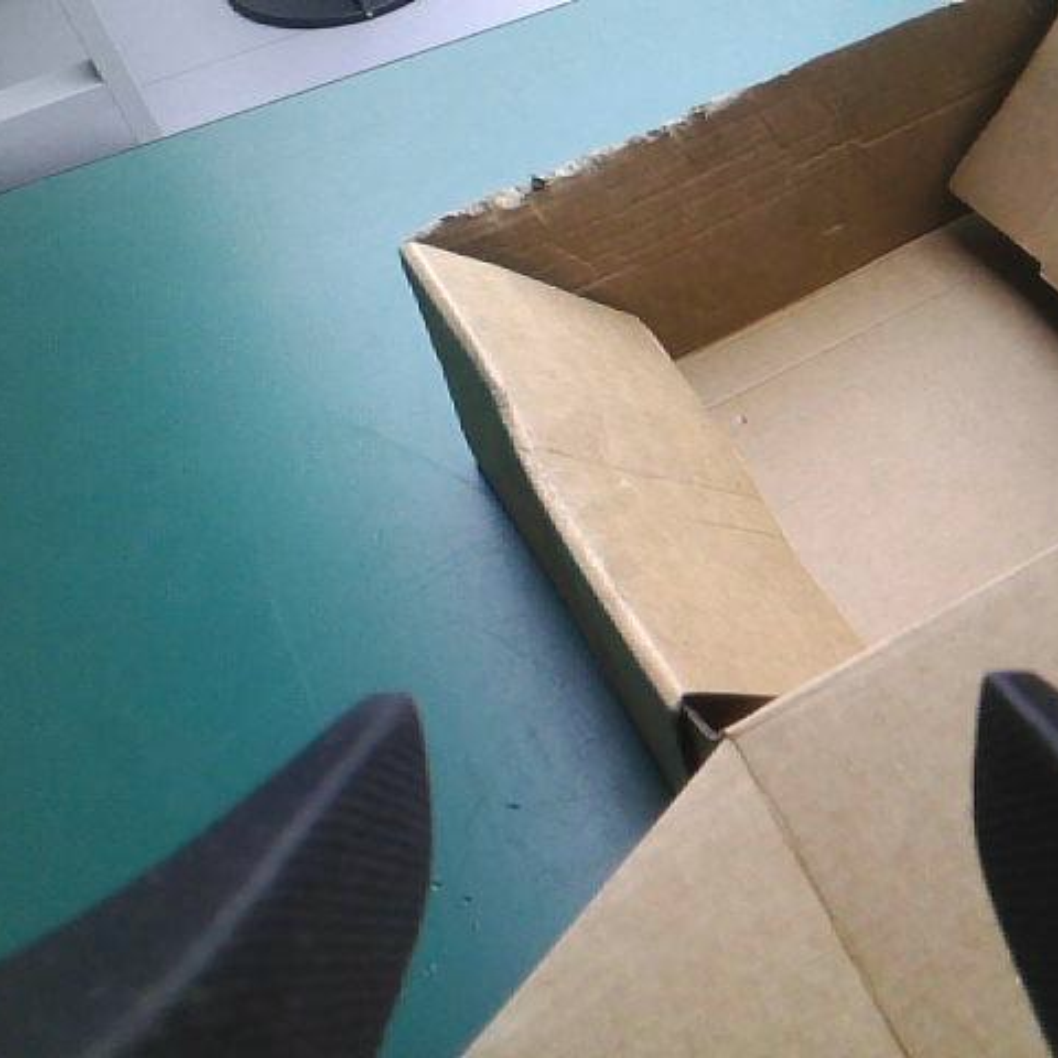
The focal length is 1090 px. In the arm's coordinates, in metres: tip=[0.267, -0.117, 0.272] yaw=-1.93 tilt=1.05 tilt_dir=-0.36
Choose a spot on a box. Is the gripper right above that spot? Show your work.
Box: pixel (843, 441)
Going straight down, the gripper lands at: (705, 1012)
Error right in the image ≈ 0.060 m
Error up in the image ≈ 0.217 m
Image right, in the arm's axes = (cos(yaw), sin(yaw)) = (cos(-1.93), sin(-1.93)) = (-0.352, -0.936)
Image up, in the arm's axes = (-sin(yaw), cos(yaw)) = (0.936, -0.352)
Move = error right × image right + error up × image up = 0.060 × (-0.352, -0.936) + 0.217 × (0.936, -0.352) = (0.182, -0.133) m
Target = tip + move = (0.267, -0.117) + (0.182, -0.133) = (0.449, -0.250) m
Distance to move = √(0.182² + (-0.133)²) = 0.225 m
Lined up (within 0.02 m)? 0.225 ≥ 0.02, so no
